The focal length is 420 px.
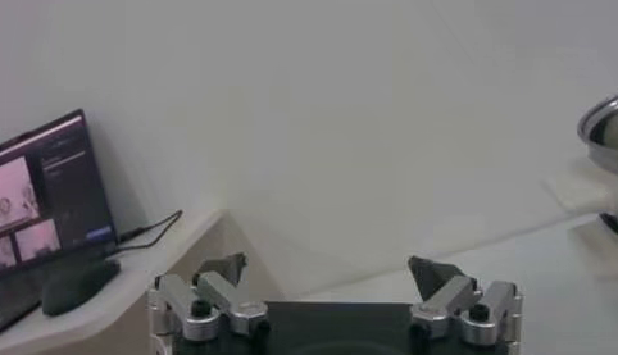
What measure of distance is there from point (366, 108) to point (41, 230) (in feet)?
2.109

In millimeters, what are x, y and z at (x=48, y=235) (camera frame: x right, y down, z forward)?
(-488, 107, 793)

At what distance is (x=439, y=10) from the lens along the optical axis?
0.616m

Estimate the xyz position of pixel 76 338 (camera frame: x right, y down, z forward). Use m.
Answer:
(-0.246, 0.170, 0.452)

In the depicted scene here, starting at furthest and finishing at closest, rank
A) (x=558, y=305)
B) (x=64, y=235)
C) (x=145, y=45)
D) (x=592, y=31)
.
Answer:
1. (x=64, y=235)
2. (x=145, y=45)
3. (x=592, y=31)
4. (x=558, y=305)

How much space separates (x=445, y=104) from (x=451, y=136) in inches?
2.02

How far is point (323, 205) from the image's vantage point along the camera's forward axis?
2.384 feet

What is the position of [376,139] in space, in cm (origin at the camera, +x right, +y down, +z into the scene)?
(10.9, -6.3, 68.1)

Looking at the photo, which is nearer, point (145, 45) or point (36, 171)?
point (145, 45)

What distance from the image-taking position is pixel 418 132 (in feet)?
2.185

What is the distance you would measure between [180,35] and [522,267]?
2.108 ft

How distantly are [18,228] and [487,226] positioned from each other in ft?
2.813

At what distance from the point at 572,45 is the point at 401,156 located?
0.959 ft

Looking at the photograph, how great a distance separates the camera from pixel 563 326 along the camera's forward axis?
0.464 metres

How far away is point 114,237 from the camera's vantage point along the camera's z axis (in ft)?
2.483

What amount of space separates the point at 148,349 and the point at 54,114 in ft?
1.559

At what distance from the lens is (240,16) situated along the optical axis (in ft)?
2.213

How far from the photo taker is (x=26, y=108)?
79.6cm

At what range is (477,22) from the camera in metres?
0.610

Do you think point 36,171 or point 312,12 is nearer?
point 312,12

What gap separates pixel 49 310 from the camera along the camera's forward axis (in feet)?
1.666

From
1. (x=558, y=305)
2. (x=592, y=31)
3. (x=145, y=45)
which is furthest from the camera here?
(x=145, y=45)
